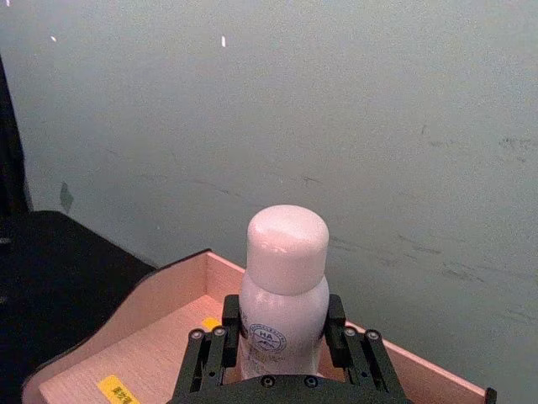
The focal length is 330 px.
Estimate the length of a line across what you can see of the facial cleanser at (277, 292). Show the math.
True size ≈ 3.8 cm
Edge pixels: (241, 292), (329, 292)
Size in pixels = 329 − 241 = 88 px
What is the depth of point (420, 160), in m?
0.290
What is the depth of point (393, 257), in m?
0.326
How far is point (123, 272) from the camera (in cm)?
56.2
